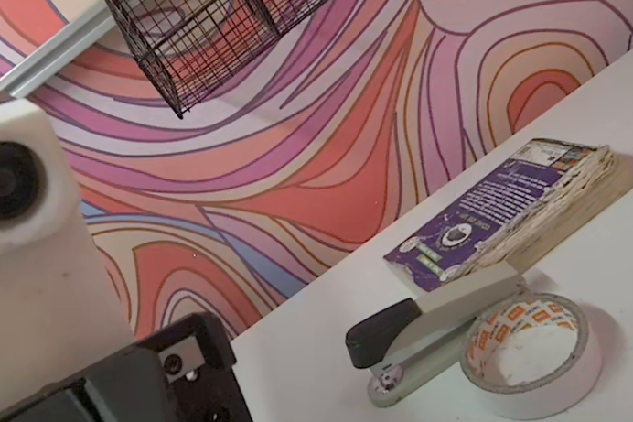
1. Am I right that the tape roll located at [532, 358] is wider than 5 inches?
No
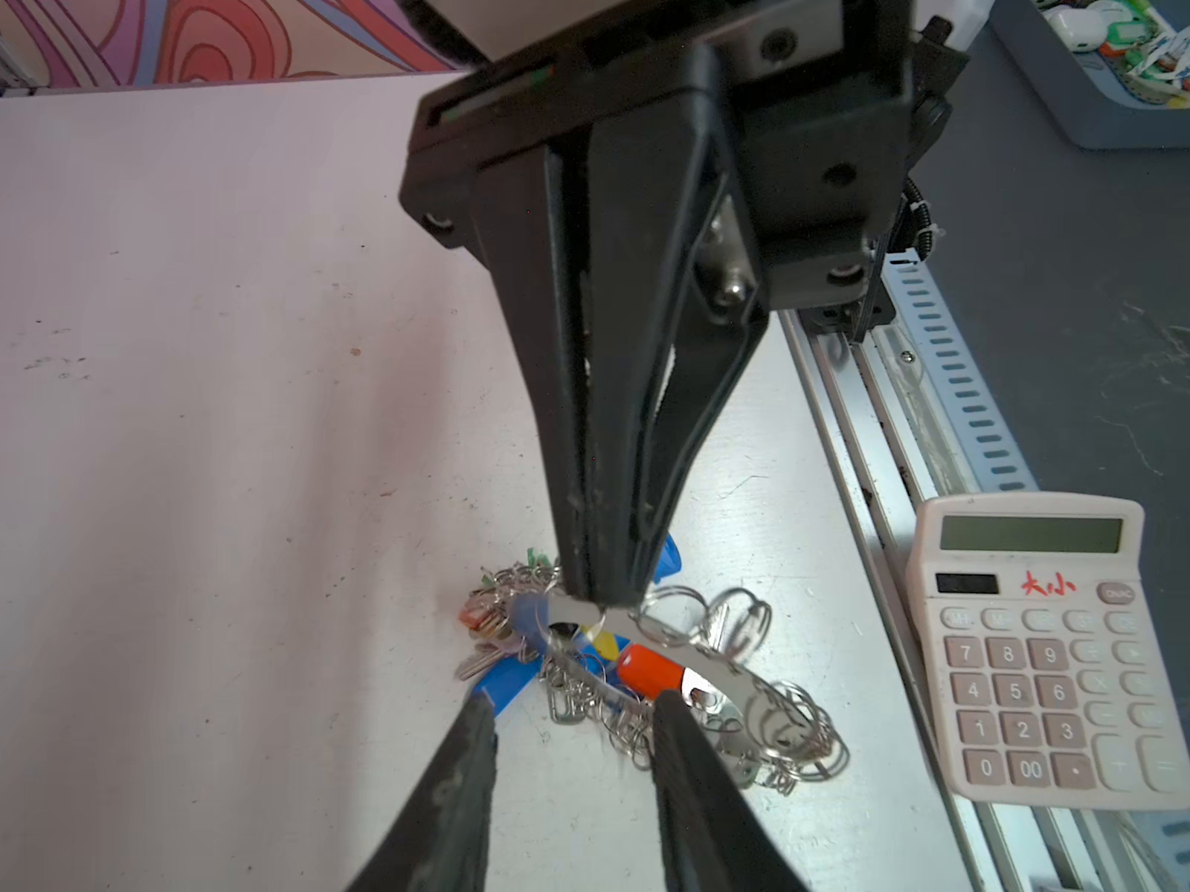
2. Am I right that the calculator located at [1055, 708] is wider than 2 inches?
Yes
